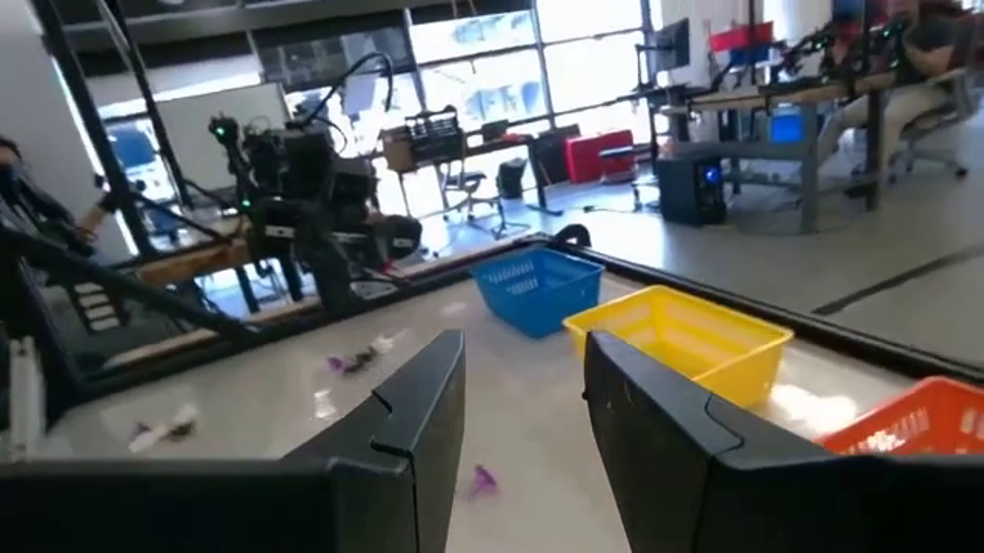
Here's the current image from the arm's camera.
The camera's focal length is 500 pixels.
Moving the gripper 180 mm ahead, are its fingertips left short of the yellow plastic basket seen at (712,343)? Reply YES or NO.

YES

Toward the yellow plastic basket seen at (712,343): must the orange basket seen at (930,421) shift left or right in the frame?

left

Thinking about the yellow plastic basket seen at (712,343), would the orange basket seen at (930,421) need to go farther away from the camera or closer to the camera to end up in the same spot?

farther

